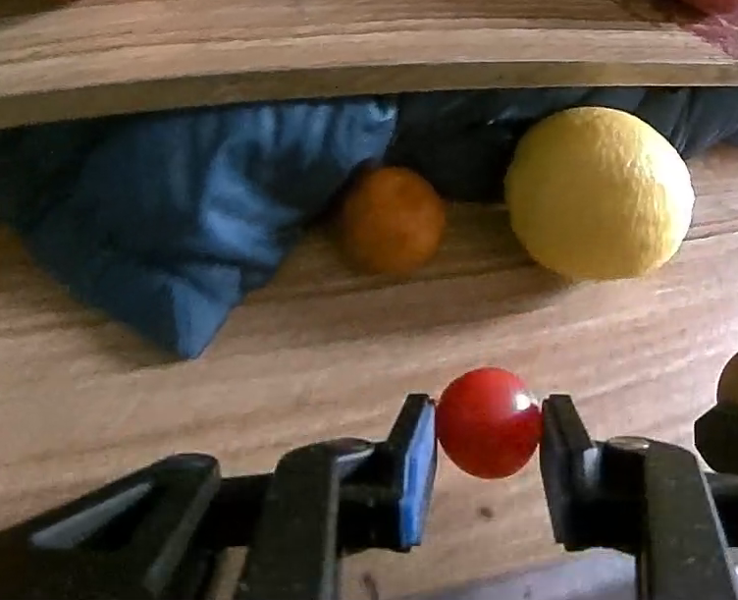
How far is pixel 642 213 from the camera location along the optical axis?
0.680 feet

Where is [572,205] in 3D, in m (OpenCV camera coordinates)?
(0.060, -0.028, 0.208)

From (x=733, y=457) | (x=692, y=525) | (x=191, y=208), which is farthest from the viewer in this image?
(x=191, y=208)

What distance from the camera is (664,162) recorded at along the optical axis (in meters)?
0.208

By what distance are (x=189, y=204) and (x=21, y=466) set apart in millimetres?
86

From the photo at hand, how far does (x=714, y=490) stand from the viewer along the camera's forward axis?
88 mm

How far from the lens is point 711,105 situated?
0.247m

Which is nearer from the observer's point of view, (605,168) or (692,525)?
(692,525)

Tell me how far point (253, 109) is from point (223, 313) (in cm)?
5.9

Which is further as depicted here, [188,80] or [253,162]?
[253,162]

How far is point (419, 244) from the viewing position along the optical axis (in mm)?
219

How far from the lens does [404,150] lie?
220 mm

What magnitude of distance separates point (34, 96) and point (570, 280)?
168 millimetres

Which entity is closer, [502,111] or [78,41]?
[78,41]

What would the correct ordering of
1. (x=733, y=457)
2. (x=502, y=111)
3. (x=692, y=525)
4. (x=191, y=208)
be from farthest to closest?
1. (x=502, y=111)
2. (x=191, y=208)
3. (x=733, y=457)
4. (x=692, y=525)

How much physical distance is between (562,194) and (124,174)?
0.414ft

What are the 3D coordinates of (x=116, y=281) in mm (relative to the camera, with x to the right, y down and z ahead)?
(-73, -4, 200)

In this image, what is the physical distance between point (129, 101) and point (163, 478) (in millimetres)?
111

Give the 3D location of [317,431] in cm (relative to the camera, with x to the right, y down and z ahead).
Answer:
(-1.5, 3.7, 20.1)

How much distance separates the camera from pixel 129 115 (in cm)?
18.2

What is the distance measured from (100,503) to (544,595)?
0.127 m

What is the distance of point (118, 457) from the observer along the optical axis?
7.35 inches

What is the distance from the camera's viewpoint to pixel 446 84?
0.645 ft
